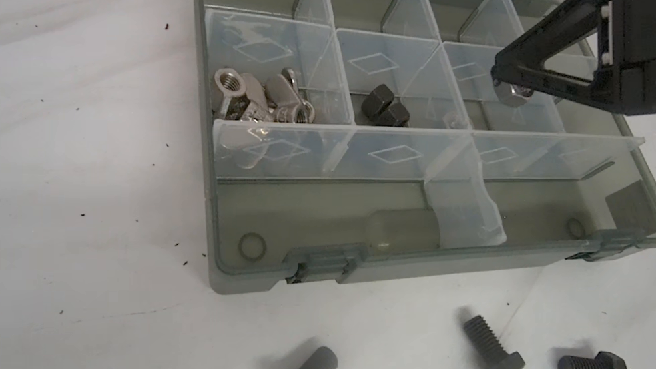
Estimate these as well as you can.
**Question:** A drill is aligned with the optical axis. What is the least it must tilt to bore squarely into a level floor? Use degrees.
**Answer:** Around 33°.

